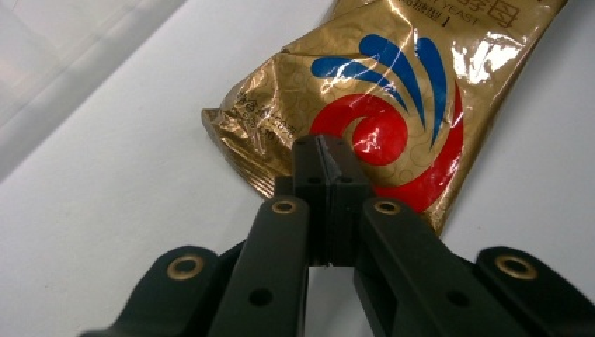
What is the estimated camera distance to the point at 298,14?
0.16 metres

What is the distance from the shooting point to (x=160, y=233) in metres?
0.11

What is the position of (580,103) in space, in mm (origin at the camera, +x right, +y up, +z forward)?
(117, 27, 125)

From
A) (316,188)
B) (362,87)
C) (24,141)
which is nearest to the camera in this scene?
(316,188)

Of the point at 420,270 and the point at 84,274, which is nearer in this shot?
the point at 420,270

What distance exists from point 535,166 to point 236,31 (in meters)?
0.15

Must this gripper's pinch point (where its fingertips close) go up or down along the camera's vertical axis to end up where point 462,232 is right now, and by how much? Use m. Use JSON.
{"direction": "down", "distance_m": 0.020}

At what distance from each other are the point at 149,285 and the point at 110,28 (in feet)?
0.53

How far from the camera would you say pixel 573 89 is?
129 mm

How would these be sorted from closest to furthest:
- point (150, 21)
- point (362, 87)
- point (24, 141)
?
1. point (362, 87)
2. point (24, 141)
3. point (150, 21)

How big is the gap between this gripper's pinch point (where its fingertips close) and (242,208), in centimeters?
3.3

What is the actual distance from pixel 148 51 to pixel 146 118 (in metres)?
0.04

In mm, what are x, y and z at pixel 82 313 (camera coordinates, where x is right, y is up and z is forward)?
(-71, -48, 100)

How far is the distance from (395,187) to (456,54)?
49 millimetres

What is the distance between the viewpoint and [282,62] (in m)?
0.10

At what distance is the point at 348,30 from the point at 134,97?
4.02 inches

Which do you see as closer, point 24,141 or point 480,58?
point 480,58

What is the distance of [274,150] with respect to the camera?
0.10 m

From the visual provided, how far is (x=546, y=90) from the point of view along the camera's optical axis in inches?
5.07

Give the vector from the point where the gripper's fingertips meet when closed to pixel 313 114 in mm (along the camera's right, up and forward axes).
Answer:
(-5, 20, -12)

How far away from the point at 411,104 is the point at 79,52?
0.16 m

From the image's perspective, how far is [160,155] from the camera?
0.13 metres

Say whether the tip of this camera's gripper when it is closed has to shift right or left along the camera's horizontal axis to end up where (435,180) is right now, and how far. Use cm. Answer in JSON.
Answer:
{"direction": "right", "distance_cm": 3.3}

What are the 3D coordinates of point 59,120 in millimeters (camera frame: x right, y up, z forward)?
(-108, 22, 137)

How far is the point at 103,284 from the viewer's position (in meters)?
0.10

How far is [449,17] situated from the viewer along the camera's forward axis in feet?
0.33

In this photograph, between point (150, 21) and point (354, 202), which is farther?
point (150, 21)
